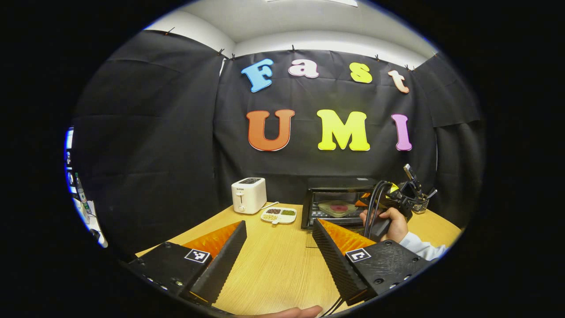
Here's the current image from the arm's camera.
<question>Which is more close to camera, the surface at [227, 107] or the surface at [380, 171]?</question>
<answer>The surface at [380, 171].</answer>
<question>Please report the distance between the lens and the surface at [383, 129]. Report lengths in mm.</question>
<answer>Roughly 709 millimeters.</answer>
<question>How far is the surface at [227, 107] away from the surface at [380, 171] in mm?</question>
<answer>Roughly 1089 millimeters.</answer>
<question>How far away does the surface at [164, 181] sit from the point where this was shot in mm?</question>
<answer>Roughly 547 millimeters.</answer>
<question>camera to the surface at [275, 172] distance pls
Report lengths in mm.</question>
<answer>Roughly 845 millimeters.</answer>
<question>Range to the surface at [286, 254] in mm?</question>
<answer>Roughly 325 millimeters.</answer>
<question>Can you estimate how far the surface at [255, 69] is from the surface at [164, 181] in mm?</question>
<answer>Roughly 1067 millimeters.</answer>
